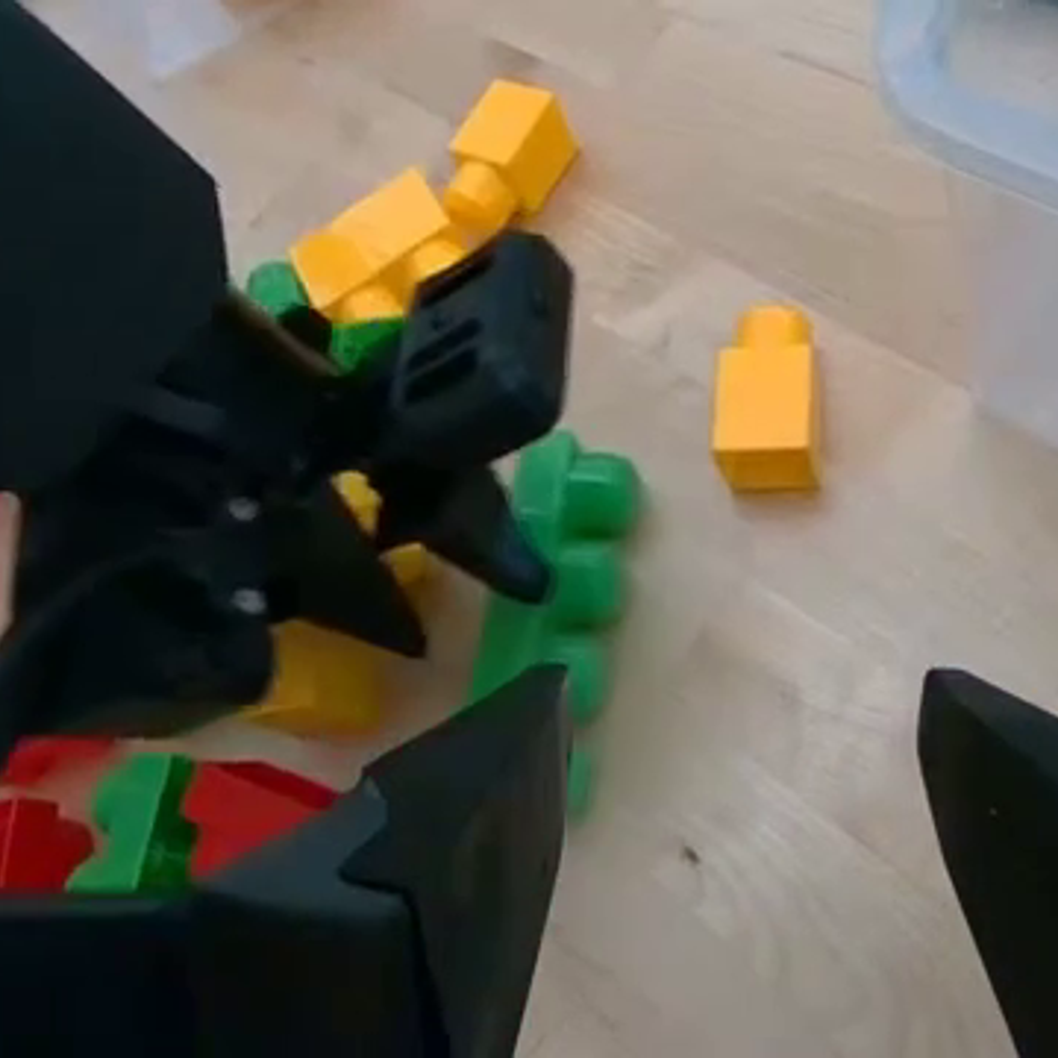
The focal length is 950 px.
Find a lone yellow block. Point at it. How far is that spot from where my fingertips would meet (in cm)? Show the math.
Where the fingertips would meet: at (757, 696), depth ≈ 10.9 cm
Lone yellow block: at (765, 398), depth ≈ 30.3 cm
Forward = object depth - fingertip depth = 30.3 - 10.9 = 19.4 cm
Right of the fingertips ≈ 2.1 cm
Down from the fingertips ≈ -6.2 cm
Straight-line distance = √(forward² + right² + down²) = √(19.4² + 2.1² + (-6.2)²) = 20.5 cm
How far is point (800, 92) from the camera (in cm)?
38.4
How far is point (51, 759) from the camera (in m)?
0.350
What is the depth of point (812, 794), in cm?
28.5
